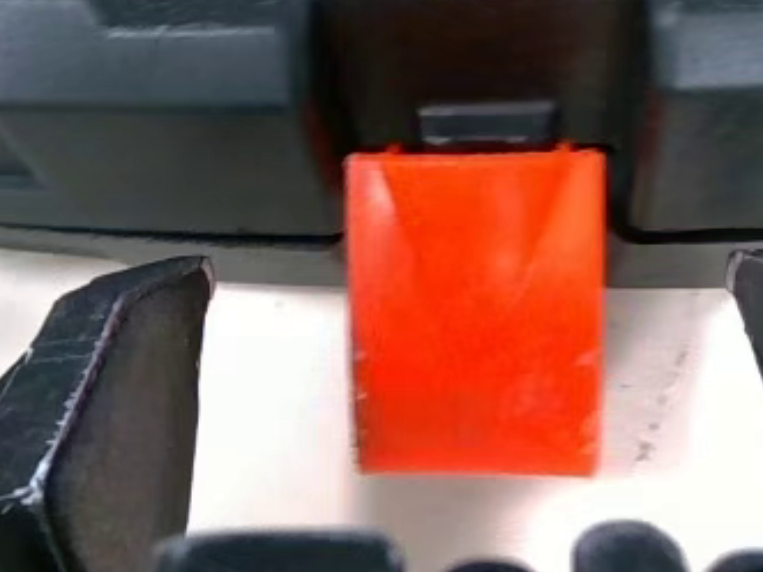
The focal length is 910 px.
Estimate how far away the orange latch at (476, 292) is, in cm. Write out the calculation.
Actual size ~ 3.5 cm
Endpoints: (476, 155), (476, 471)
Apparent size = 471 - 155 = 316 px
Distance = focal length * actual size / apparent size = 910 * 3.5 / 316 = 10.1 cm
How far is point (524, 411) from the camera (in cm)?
10.0
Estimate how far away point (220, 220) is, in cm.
11.3
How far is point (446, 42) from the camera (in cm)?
9.1
